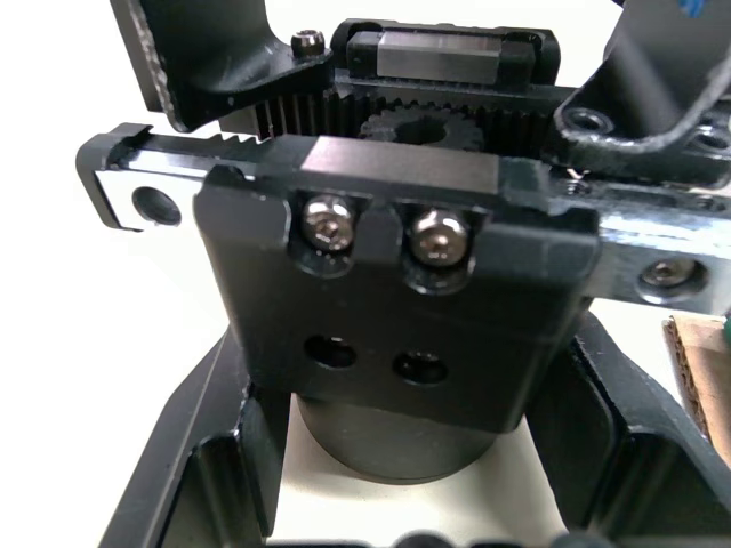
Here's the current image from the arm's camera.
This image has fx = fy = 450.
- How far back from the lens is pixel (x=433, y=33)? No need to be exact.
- Approximately 7 centimeters.
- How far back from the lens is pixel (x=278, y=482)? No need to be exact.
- Approximately 7 centimeters.
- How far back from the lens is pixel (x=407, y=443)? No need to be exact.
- Approximately 8 centimeters.
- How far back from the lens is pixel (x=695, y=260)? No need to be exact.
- Approximately 5 centimeters.
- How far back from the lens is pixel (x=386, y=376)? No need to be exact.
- Approximately 6 centimeters.
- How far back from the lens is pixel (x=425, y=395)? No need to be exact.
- Approximately 6 centimeters.
